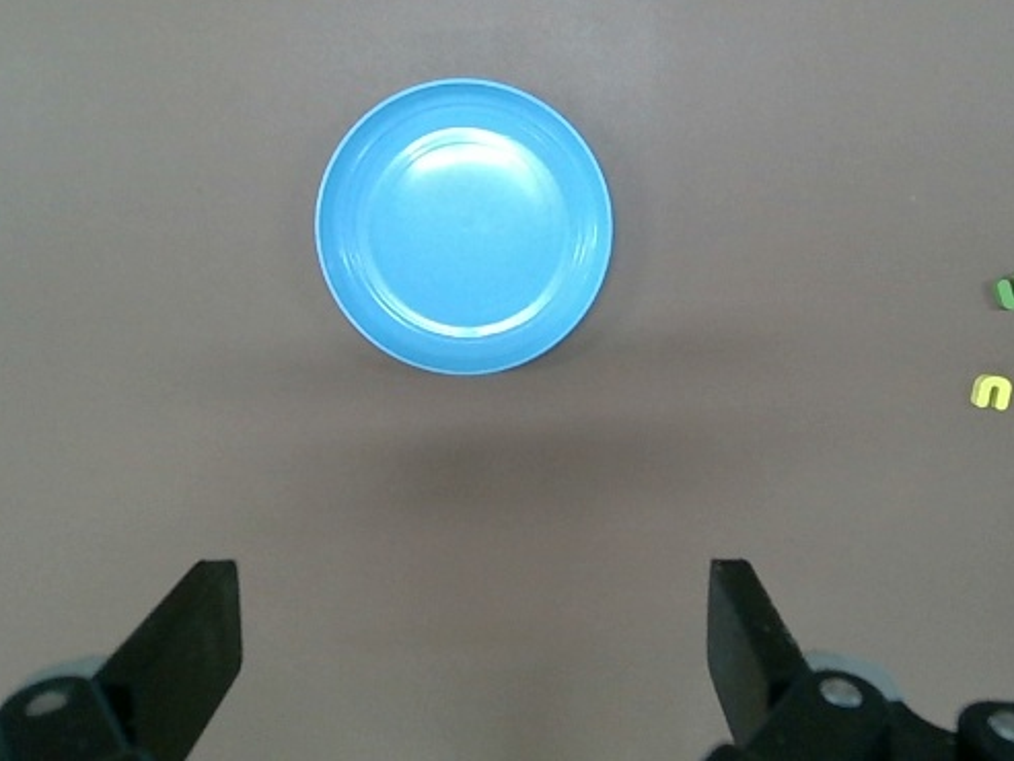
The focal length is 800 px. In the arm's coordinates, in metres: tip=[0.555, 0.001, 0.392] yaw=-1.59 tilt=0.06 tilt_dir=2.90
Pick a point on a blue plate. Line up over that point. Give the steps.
Blue plate: pixel (463, 210)
Where the gripper would land: (520, 281)
Gap right in the picture ≈ -0.038 m
Gap up in the picture ≈ 0.050 m
Picture right, in the arm's axes = (cos(yaw), sin(yaw)) = (cos(-1.59), sin(-1.59)) = (-0.019, -1.000)
Picture up, in the arm's axes = (-sin(yaw), cos(yaw)) = (1.000, -0.019)
Move = gap right · picture right + gap up · picture up = -0.038 · (-0.019, -1.000) + 0.050 · (1.000, -0.019) = (0.051, 0.037) m
Target = tip + move = (0.555, 0.001) + (0.051, 0.037) = (0.606, 0.038) m
Length of the move = √(0.051² + 0.037²) = 0.063 m
Lined up before moving (within 0.02 m)? 0.063 ≥ 0.02, so no
